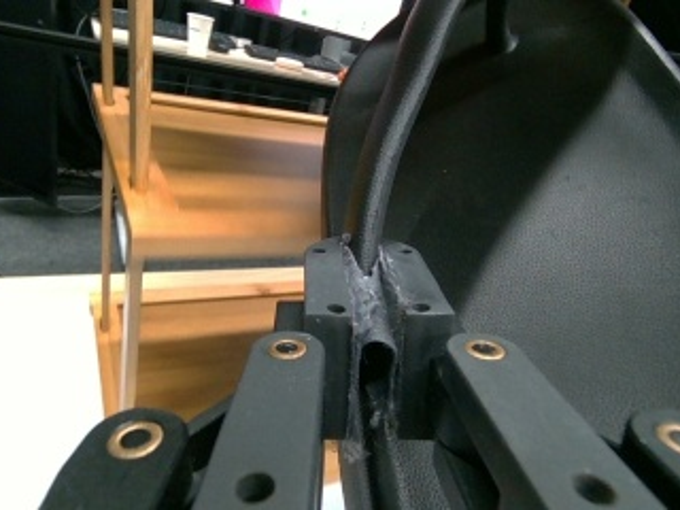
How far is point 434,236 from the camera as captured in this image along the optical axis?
0.170 m

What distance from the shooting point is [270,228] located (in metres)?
0.193

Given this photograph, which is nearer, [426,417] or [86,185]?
[426,417]

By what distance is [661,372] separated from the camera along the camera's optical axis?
0.476ft

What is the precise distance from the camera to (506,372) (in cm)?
6.8

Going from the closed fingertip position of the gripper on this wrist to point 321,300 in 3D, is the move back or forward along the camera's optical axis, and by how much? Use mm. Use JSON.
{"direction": "back", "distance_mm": 31}

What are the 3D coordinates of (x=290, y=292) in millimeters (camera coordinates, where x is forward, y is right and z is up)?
(489, -53, -40)

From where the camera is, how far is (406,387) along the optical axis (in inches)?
3.18

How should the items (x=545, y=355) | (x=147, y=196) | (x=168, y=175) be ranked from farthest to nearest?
(x=168, y=175)
(x=147, y=196)
(x=545, y=355)

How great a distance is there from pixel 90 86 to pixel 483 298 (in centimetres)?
198.0

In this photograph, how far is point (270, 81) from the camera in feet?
4.240

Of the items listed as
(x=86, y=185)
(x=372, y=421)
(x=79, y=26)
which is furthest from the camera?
(x=86, y=185)

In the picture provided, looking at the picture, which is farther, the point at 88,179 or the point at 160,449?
the point at 88,179

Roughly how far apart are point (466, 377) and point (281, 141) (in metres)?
0.279

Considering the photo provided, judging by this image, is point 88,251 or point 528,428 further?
point 88,251

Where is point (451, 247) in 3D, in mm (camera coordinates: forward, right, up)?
(169, 40, 3)

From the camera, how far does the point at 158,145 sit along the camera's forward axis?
0.254 m

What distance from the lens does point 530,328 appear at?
15.3cm

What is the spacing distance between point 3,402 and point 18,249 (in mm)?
1410

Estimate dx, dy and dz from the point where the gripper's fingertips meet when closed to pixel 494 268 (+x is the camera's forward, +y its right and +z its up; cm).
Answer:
(5.3, 5.0, 0.3)

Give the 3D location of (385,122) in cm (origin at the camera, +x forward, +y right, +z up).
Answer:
(9.9, 1.0, 2.8)

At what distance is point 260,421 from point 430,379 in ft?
0.114

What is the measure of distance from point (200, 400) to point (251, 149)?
186 mm

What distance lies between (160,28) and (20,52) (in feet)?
1.416

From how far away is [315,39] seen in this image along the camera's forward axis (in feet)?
6.705

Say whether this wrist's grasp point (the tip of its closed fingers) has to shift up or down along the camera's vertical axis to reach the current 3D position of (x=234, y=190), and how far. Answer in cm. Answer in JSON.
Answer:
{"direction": "up", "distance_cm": 3.9}

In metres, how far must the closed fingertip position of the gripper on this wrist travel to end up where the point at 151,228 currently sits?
0.091
